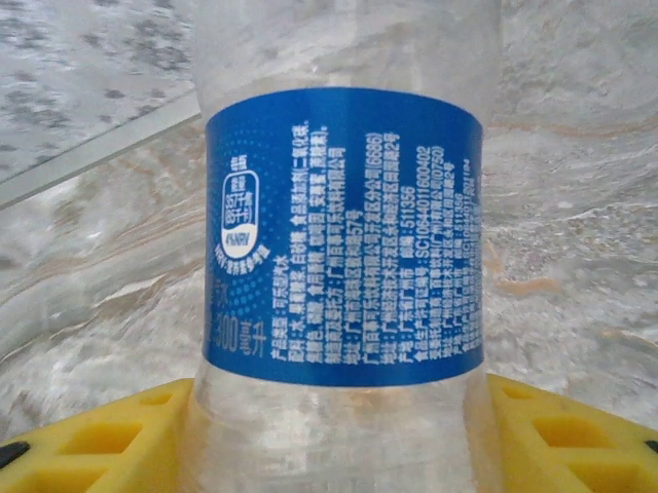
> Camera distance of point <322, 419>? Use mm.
Roughly 63 millimeters.
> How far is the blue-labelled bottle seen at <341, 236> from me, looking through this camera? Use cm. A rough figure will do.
Roughly 6 centimeters.
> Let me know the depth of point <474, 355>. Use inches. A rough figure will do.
3 inches, roughly.
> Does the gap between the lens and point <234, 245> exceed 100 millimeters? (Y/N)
N
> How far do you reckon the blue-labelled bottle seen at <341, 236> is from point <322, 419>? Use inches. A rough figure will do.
I'd say 1 inch.
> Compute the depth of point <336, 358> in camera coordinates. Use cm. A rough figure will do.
Around 6 centimeters.
